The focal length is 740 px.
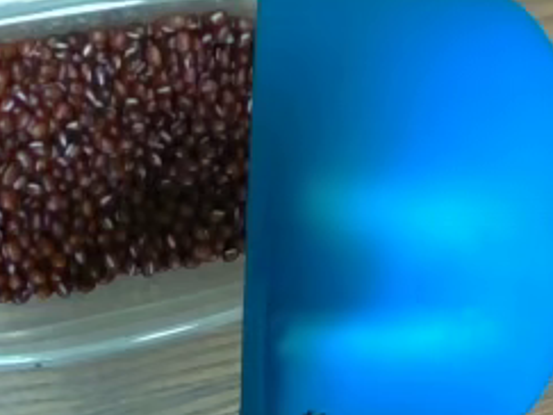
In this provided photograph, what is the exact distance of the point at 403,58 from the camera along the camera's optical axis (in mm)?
104

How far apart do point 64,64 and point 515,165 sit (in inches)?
7.64

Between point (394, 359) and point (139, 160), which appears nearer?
point (394, 359)

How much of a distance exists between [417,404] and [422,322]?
0.51 inches

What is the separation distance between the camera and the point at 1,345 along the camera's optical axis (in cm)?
23.2

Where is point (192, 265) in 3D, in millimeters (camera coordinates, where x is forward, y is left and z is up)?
(282, 32, -22)

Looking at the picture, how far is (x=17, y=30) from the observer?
0.235 meters

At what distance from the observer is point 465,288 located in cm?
10.0

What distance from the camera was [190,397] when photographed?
0.323m

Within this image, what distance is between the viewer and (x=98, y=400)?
0.313 m

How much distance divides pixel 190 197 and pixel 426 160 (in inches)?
7.28

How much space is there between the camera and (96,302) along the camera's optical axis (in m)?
0.266

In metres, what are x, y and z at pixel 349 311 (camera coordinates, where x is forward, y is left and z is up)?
(0.098, -0.010, -0.014)

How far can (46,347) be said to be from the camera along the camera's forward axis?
242mm

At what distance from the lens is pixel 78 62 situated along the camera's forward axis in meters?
0.259

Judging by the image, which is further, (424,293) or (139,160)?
(139,160)

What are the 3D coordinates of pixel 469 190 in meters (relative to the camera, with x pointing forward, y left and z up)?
(0.100, -0.026, 0.002)

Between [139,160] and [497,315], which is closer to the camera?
[497,315]

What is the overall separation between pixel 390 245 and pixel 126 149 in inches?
7.36

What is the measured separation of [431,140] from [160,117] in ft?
0.598
